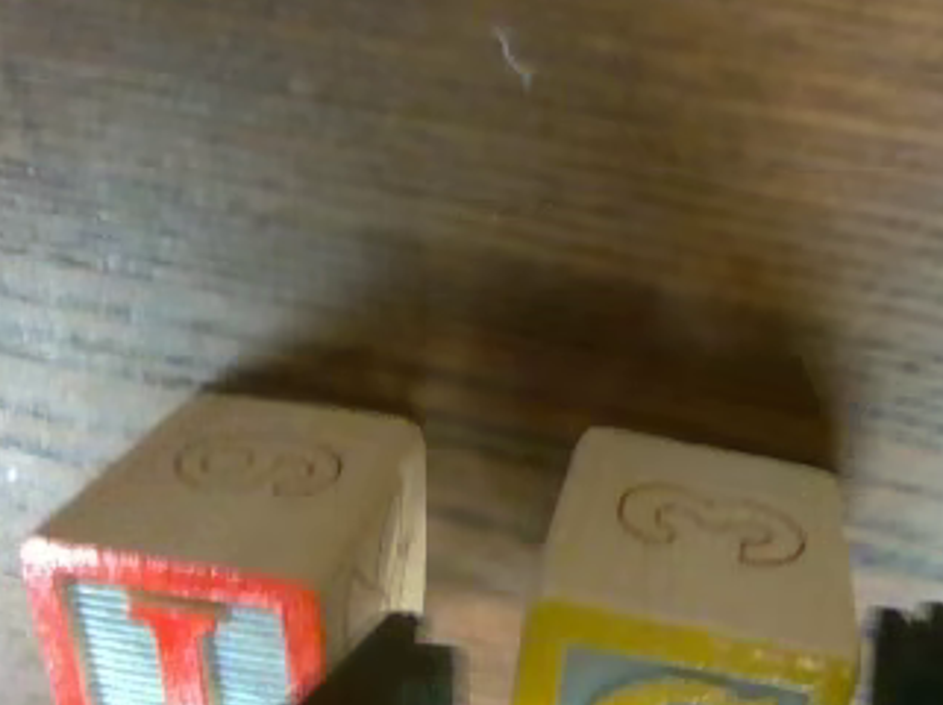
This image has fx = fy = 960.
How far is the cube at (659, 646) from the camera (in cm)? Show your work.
True size: about 2.8 cm
Opposite edges: (528, 621), (854, 683)
Apparent size = sqrt((854 - 528)^2 + (683 - 621)^2) = 332 px
Distance = focal length * true size / apparent size = 960 * 2.8 / 332 = 8.1 cm
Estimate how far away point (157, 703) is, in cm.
9.3
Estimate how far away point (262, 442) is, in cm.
10.5
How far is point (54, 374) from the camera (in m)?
0.118
